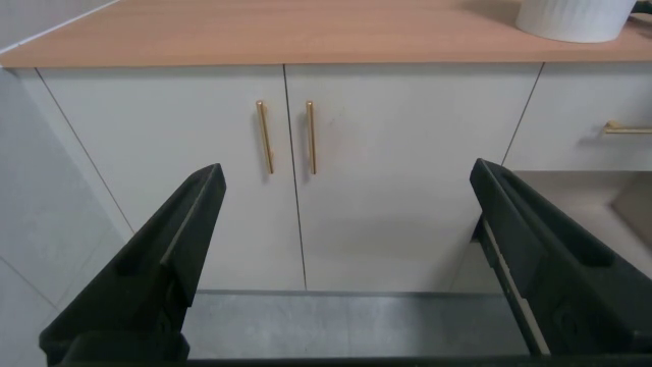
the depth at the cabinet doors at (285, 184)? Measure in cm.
I'd say 64.8cm.

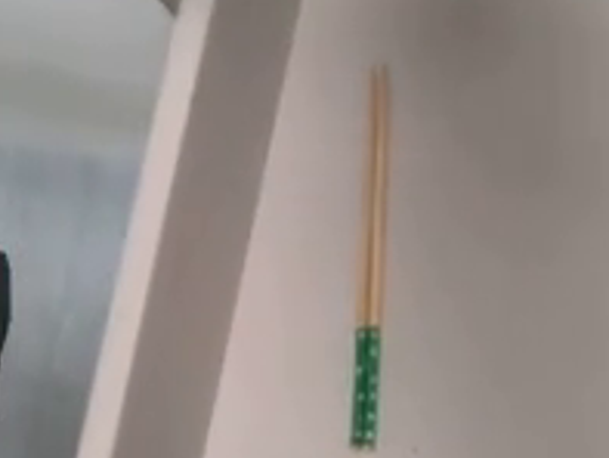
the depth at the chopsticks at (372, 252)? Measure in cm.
I'd say 62.3cm.

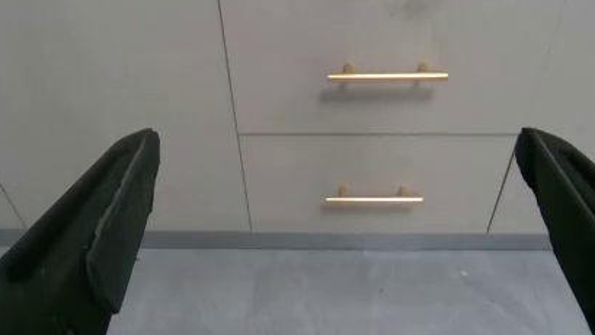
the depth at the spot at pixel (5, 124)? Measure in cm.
I'd say 70.6cm.

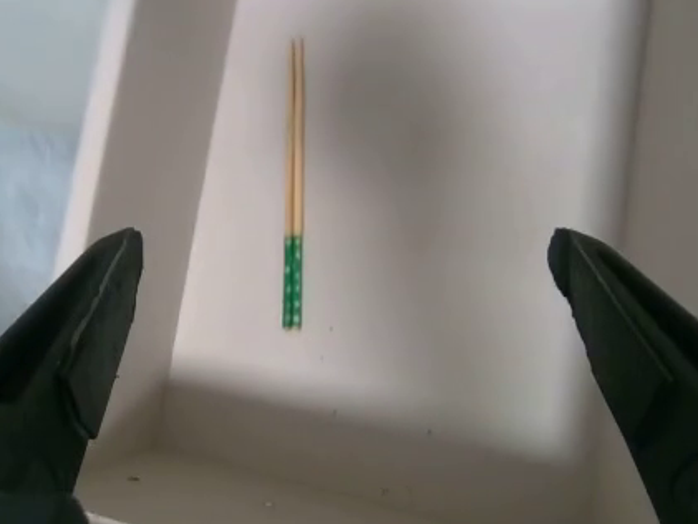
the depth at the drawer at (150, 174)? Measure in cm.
I'd say 39.2cm.

